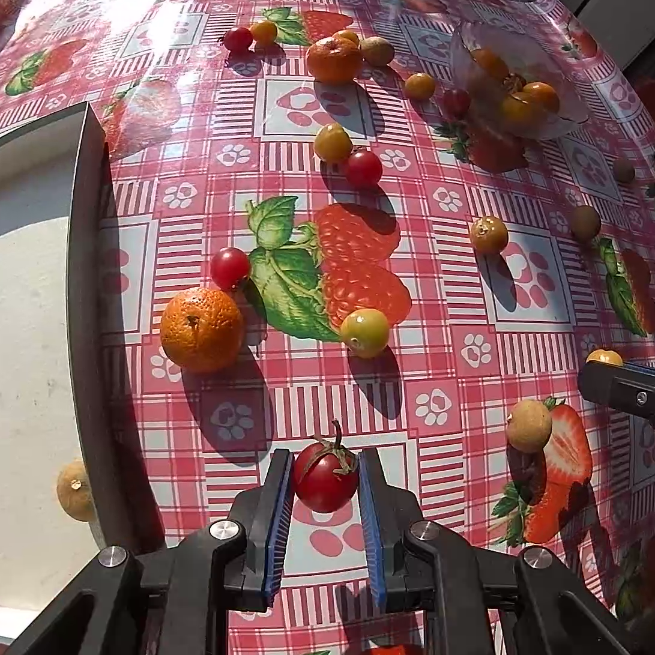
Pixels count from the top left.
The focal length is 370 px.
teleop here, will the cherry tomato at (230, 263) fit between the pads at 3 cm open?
Yes
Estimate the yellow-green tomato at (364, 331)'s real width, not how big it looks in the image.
Around 2.1 cm across.
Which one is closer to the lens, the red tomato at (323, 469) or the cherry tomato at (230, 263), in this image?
That's the red tomato.
